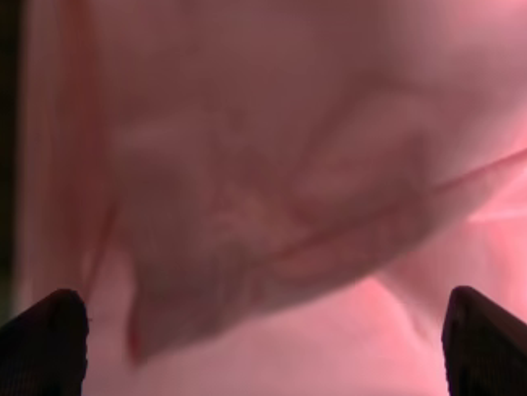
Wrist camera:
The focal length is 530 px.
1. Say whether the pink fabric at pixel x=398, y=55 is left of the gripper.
No.
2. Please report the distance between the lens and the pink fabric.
Roughly 0.124 meters from the viewpoint.
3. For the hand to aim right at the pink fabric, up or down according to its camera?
Go up to aim at the pink fabric.
